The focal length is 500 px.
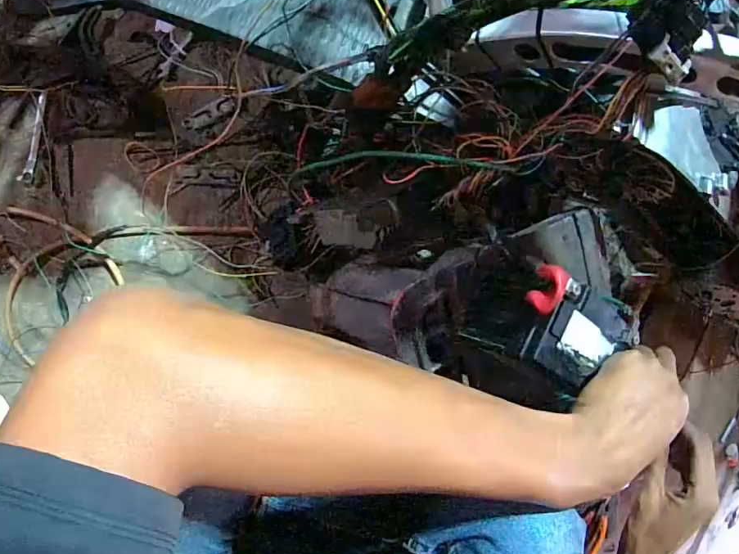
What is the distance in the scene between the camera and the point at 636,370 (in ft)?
0.984

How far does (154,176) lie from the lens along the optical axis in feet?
1.911

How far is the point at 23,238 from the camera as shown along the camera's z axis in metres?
0.526

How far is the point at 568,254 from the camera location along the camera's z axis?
18.60 inches

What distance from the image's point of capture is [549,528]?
27.1cm

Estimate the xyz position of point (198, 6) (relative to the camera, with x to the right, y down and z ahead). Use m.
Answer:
(-0.135, -0.228, 0.361)

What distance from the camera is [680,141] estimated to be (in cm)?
41.1

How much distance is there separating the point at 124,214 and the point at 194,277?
0.121 meters

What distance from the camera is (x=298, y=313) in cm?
65.9

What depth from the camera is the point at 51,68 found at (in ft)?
1.676

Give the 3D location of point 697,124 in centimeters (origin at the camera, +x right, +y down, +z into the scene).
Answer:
(35.8, -13.8, 42.8)

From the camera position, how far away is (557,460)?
0.261m

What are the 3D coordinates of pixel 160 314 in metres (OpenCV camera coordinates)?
(-0.081, 0.016, 0.185)
